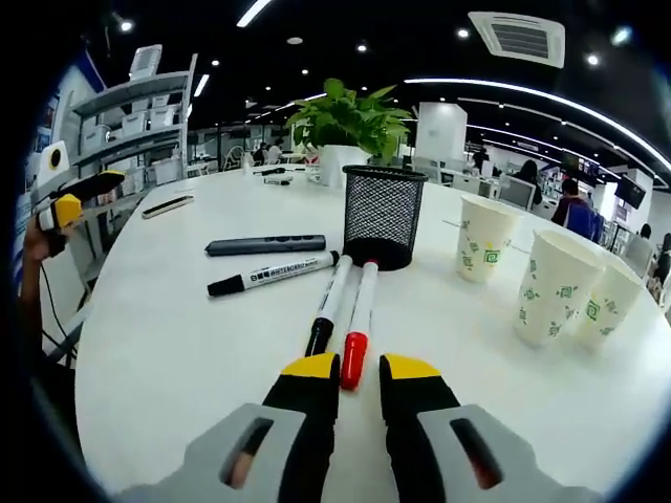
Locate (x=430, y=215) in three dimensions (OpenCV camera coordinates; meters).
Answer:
(0.170, -0.086, 0.447)

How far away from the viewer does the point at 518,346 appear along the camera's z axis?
12.8cm

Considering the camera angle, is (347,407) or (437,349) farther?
(437,349)

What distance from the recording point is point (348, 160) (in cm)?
60.4

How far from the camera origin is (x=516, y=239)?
36.5 centimetres

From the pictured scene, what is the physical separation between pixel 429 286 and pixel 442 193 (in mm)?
667

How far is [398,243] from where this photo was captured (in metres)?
0.215

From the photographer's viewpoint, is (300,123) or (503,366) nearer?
(503,366)

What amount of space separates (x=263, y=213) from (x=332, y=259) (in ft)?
0.772

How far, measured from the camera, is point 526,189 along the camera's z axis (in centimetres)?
181.3

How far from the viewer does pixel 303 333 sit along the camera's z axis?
14.2 centimetres

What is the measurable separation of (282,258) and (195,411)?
0.181m

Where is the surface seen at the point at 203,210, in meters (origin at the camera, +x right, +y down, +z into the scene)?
(-0.330, -0.102, 0.407)

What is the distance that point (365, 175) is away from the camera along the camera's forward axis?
18.9 cm

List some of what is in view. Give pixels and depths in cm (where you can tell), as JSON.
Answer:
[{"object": "black mesh pen holder", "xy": [383, 215]}, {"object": "dark laser pointer", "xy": [265, 245], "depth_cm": 23.9}, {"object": "potted plant", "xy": [351, 121], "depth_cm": 51.5}, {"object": "white table", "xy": [168, 346]}]

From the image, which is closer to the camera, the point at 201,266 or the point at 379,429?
the point at 379,429

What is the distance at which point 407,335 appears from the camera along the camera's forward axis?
14.6cm

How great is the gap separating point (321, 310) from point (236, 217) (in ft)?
0.999
